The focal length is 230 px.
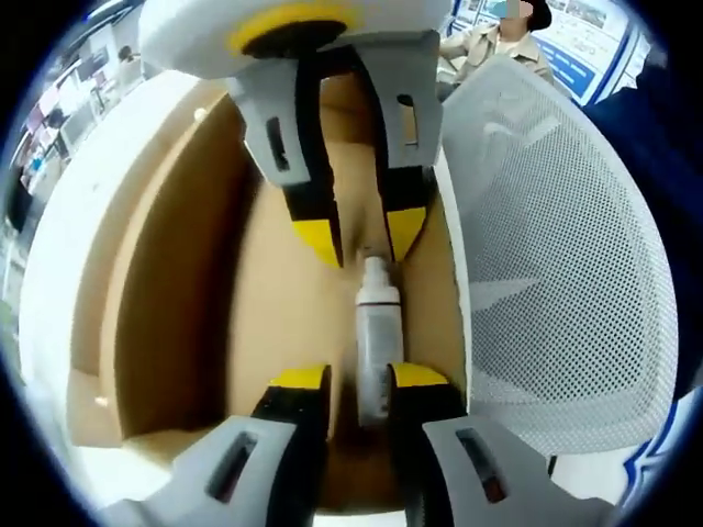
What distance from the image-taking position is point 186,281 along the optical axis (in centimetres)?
12.2

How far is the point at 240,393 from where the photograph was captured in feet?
0.424

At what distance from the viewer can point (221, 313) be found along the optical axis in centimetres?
15.1

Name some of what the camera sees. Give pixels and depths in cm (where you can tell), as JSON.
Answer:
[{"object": "white bottle", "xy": [376, 346], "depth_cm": 12.5}, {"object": "open cardboard box", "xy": [176, 286], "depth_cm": 11.1}, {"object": "white mesh chair", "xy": [549, 253]}]

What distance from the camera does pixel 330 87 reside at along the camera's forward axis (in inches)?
6.85

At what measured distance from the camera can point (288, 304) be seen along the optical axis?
0.529 feet

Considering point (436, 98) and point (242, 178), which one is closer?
point (436, 98)

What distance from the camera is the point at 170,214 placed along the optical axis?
10.4 cm

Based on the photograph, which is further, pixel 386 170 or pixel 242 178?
pixel 242 178

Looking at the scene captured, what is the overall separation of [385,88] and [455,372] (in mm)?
118

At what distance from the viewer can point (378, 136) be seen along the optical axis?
0.094m

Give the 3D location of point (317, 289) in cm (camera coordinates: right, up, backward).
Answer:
(-3.1, -2.0, -16.8)

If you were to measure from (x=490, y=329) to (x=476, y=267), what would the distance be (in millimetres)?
61

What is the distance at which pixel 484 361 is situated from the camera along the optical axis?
0.171m

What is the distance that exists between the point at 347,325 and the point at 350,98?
0.206m

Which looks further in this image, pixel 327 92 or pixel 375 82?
pixel 327 92

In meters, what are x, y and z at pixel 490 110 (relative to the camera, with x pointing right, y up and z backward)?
(0.169, 0.196, -0.218)

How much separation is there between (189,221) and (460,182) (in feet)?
0.921
